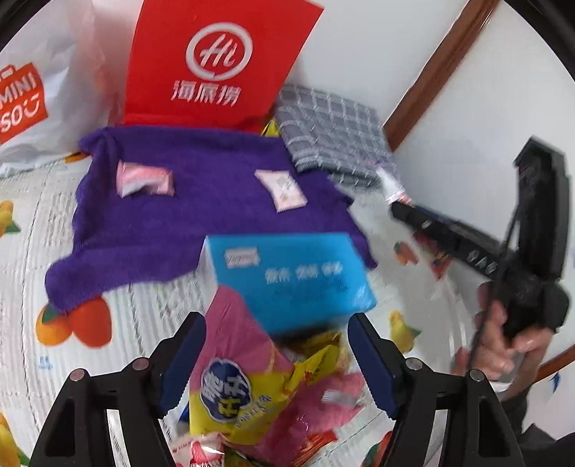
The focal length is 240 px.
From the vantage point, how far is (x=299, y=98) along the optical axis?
0.438 m

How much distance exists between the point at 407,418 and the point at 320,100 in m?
0.546

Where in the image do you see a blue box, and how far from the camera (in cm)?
[289, 278], 18.6 cm

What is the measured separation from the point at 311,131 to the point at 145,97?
0.910 feet

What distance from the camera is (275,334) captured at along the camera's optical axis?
159 millimetres

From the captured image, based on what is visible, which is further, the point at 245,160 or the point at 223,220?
the point at 245,160

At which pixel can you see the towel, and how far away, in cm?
[203, 225], 24.9 cm

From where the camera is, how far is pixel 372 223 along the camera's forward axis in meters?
0.420

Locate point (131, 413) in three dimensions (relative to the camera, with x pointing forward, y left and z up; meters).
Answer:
(0.040, 0.042, -0.047)

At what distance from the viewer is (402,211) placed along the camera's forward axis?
0.190 meters

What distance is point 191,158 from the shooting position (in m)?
0.305

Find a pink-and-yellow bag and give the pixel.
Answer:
(234, 376)

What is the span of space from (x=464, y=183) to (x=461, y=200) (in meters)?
0.050

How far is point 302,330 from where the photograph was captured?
0.176 meters

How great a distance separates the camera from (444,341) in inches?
12.38

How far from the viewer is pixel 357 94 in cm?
53.0

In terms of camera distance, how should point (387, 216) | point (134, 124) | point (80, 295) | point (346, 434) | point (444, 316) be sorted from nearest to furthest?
point (80, 295), point (346, 434), point (134, 124), point (444, 316), point (387, 216)

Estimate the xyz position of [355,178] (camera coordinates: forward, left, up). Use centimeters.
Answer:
(43.6, -12.9, 10.5)

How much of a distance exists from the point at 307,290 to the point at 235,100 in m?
0.284

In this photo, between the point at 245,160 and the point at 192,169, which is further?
the point at 245,160
